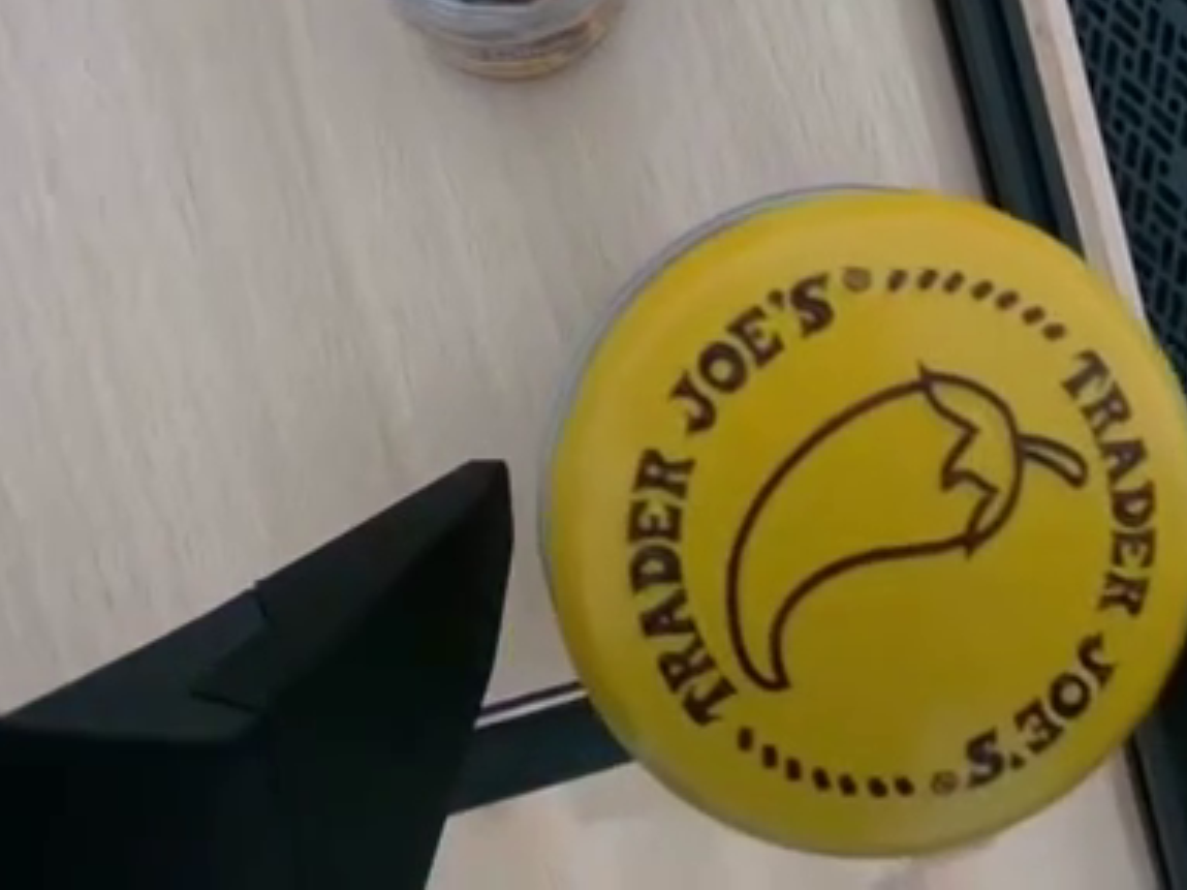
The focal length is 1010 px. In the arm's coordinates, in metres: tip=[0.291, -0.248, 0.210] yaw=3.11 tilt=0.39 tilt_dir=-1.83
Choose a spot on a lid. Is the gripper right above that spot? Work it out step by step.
Lid: pixel (875, 534)
Going straight down, the gripper lands at: (814, 511)
Offset right in the picture ≈ -0.003 m
Offset up in the picture ≈ 0.004 m
Picture right, in the arm's axes = (cos(yaw), sin(yaw)) = (cos(3.11), sin(3.11)) = (-1.000, 0.032)
Picture up, in the arm's axes = (-sin(yaw), cos(yaw)) = (-0.032, -1.000)
Move = offset right × picture right + offset up × picture up = -0.003 × (-1.000, 0.032) + 0.004 × (-0.032, -1.000) = (0.003, -0.004) m
New position = tip + move = (0.291, -0.248) + (0.003, -0.004) = (0.294, -0.252) m
Length of the move = √(0.003² + (-0.004)²) = 0.005 m
Lined up (within 0.02 m)? 0.005 < 0.02, so yes
